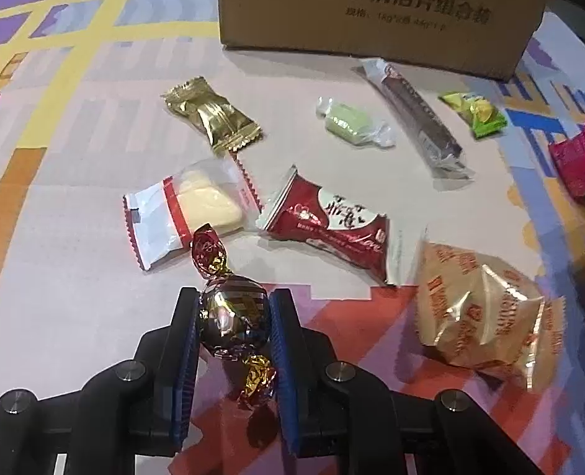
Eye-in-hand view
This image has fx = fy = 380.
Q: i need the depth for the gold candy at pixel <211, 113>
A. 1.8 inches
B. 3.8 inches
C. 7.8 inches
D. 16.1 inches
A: C. 7.8 inches
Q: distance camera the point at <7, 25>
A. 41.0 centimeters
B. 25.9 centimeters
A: B. 25.9 centimeters
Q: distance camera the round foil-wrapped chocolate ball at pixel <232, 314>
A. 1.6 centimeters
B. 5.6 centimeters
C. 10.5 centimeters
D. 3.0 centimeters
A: C. 10.5 centimeters
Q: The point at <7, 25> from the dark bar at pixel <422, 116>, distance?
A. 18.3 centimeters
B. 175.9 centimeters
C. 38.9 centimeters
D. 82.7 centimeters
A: C. 38.9 centimeters
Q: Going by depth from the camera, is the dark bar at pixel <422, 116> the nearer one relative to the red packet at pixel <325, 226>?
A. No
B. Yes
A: A. No
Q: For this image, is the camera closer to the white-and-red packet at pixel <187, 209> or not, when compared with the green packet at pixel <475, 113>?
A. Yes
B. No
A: A. Yes
